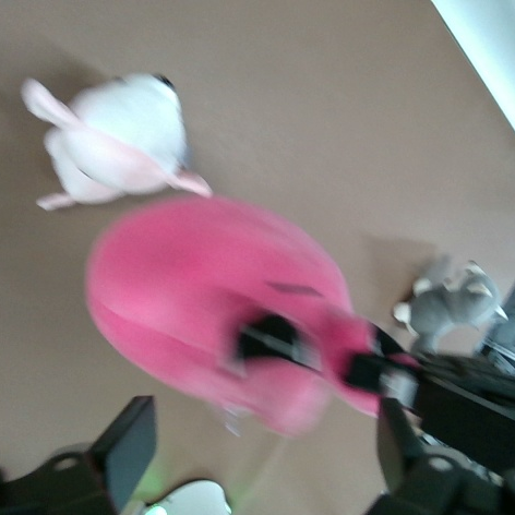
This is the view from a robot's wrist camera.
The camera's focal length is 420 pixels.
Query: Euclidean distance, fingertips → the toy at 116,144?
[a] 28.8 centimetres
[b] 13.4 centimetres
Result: a
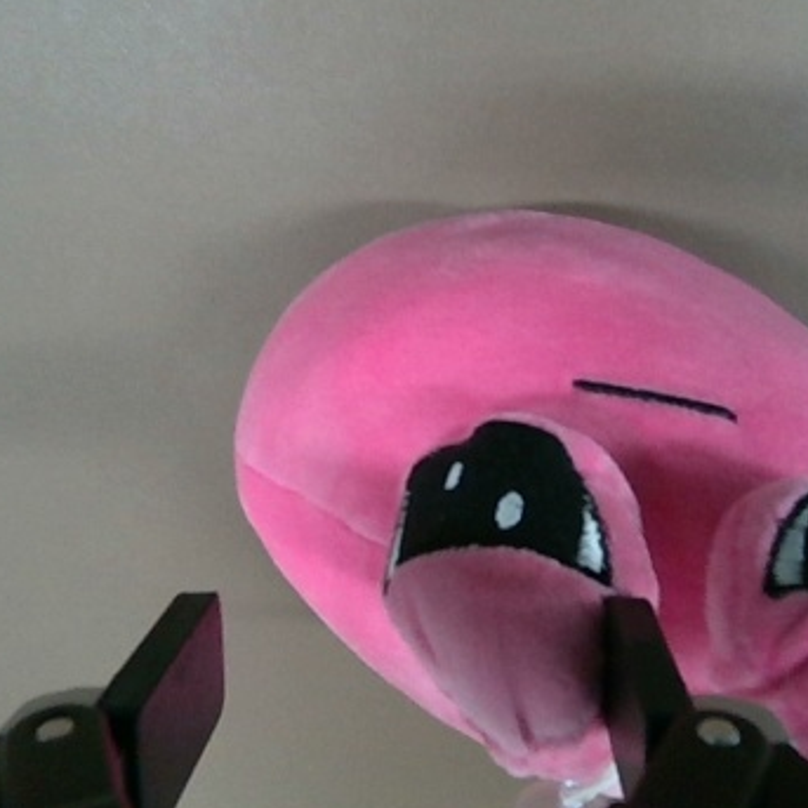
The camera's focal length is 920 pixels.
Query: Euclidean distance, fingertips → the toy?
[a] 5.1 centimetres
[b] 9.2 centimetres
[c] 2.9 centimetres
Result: a
